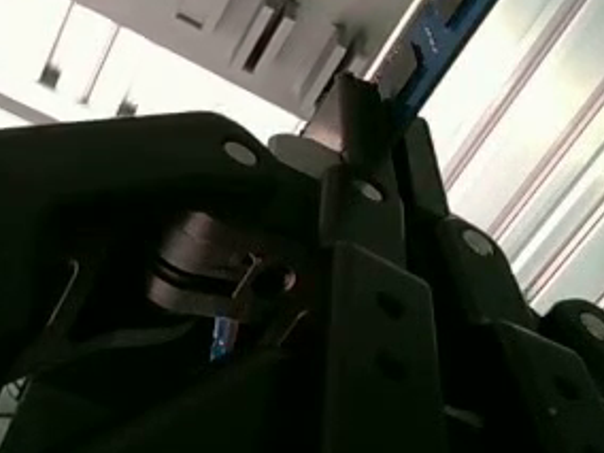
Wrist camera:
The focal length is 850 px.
closest between the point at (579, 47) and the point at (203, 283) = The point at (203, 283).
less depth (the point at (256, 103) vs the point at (224, 407)) = The point at (224, 407).
distance camera to the point at (54, 86) = 16.2 inches.
depth reading for the point at (128, 66) = 15.9 inches.
the point at (509, 315) distance to camera = 4.7 inches.
the point at (509, 315) to the point at (256, 103) straight line = 12.0 inches.
the point at (224, 407) distance from the point at (203, 283) = 1.3 inches.
